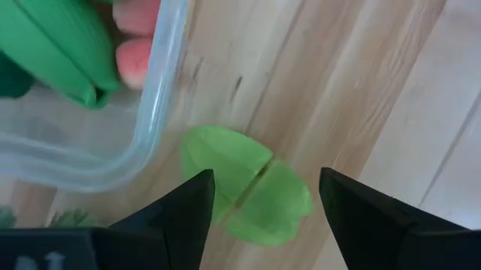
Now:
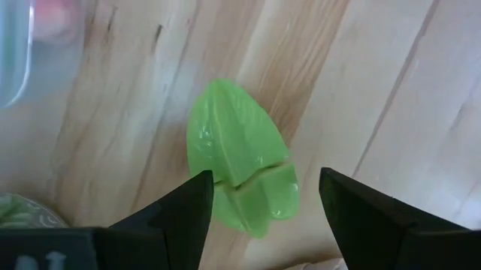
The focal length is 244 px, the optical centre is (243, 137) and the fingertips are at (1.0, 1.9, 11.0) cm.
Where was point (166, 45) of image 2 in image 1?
[245, 93]
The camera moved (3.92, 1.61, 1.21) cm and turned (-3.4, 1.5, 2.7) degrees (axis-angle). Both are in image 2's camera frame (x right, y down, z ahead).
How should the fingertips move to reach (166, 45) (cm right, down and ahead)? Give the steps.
Same point in image 1: (245, 93)
Lens distortion: small
Without the rotation = (245, 93) rotated by (3.4, -1.5, -2.7) degrees = (236, 78)
Shift in x = 236 - 166 = 70 px
Pixels from centre = 236 - 243 = -7 px
Depth = (focal length · move right - pixels from centre · move ahead) / shift = (244 · 3.92 - (-7) · 1.21) / 70 = (956.48 - (-8.47)) / 70 = 964.95 / 70 = 13.8 cm
Right of the camera = (x - centre x) · depth / focal length = (166 - 243) · 13.8 / 244 = -4.4 cm
Down from the camera = (y - centre y) · depth / focal length = (45 - 137) · 13.8 / 244 = -5.2 cm
Offset = (right, down, depth) - fingertips = (-4.4, -5.2, 13.8) - (1.0, 1.9, 11.0) = (-5.4, -7.1, 2.8) cm
Between the fingers? no
